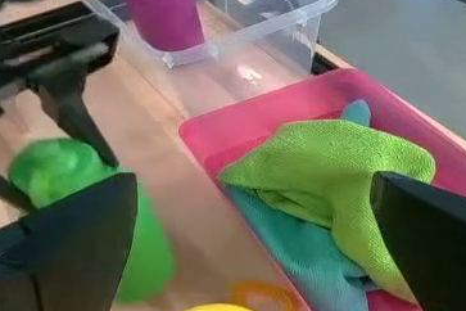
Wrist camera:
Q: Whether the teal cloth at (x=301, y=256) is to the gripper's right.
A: Yes
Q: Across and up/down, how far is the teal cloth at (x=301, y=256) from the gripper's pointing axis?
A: Right: 5.7 centimeters, down: 14.3 centimeters
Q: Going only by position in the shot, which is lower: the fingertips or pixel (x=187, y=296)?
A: Pixel (x=187, y=296)
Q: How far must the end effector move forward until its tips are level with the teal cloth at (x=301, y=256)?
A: ~15.9 centimeters
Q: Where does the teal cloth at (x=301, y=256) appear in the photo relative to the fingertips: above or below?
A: Below
